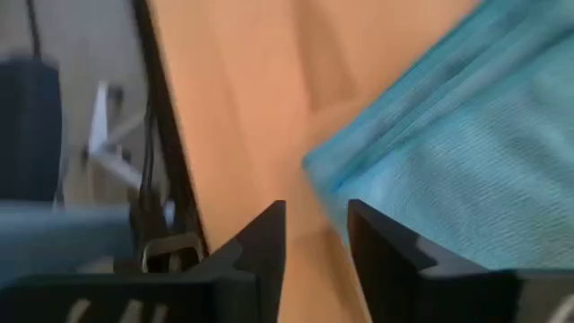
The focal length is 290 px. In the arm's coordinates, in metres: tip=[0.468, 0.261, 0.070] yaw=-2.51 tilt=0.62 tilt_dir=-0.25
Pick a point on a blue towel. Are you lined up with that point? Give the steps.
Blue towel: pixel (451, 155)
Spot straight below the gripper: (357, 205)
Offset right in the picture ≈ 0.051 m
Offset up in the picture ≈ 0.027 m
Picture right, in the arm's axes = (cos(yaw), sin(yaw)) = (cos(-2.51), sin(-2.51)) = (-0.807, -0.590)
Picture up, in the arm's axes = (-sin(yaw), cos(yaw)) = (0.590, -0.807)
Move = offset right * picture right + offset up * picture up = 0.051 * (-0.807, -0.590) + 0.027 * (0.590, -0.807) = (-0.025, -0.052) m
Target = tip + move = (0.468, 0.261) + (-0.025, -0.052) = (0.443, 0.209) m
Length of the move = sqrt((-0.025)^2 + (-0.052)^2) = 0.058 m
Lined up (within 0.02 m)? 0.058 >= 0.02, so no
